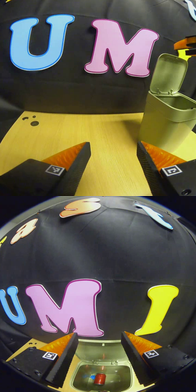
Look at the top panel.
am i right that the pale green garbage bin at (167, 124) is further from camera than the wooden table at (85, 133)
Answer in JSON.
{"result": false}
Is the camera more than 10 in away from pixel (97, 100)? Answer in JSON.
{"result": true}
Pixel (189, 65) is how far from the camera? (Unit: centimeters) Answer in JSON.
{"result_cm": 57}
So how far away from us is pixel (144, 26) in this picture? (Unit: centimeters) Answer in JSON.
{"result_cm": 40}
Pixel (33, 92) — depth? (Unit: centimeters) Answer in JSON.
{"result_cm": 52}
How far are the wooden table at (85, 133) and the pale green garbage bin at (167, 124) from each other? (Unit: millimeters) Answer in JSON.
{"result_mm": 382}
